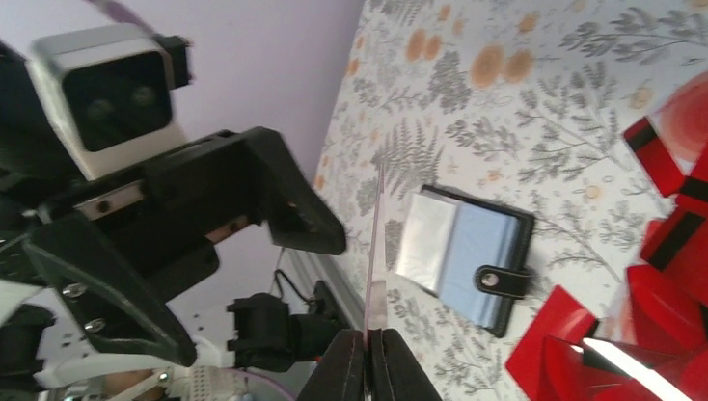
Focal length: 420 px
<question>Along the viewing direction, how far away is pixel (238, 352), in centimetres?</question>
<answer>Somewhere near 48.0 cm.</answer>
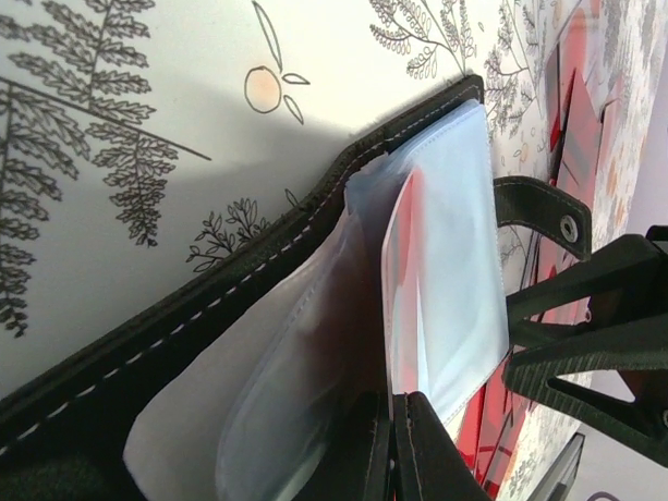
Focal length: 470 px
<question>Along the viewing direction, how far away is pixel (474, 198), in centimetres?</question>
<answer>Somewhere near 13.5 cm.</answer>
